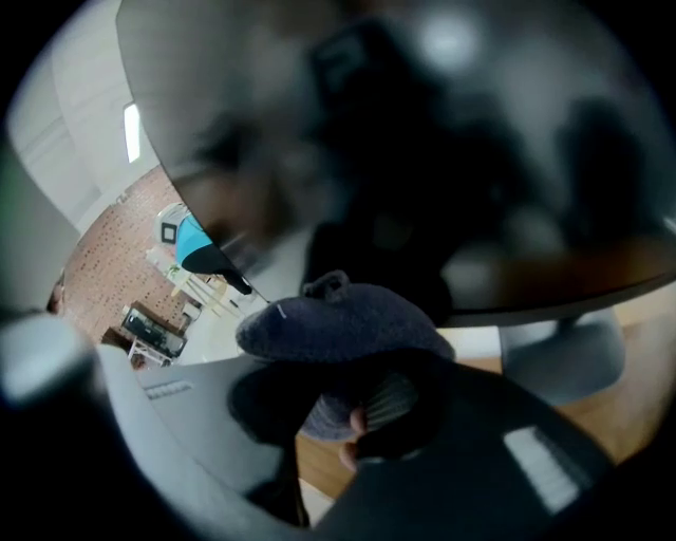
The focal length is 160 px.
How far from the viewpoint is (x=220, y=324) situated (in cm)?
180.5

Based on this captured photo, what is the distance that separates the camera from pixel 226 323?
1.753m

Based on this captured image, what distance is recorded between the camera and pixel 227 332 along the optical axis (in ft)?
5.333

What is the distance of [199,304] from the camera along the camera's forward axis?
2529mm

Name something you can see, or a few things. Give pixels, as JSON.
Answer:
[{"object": "bunched dark cloth", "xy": [340, 325]}]
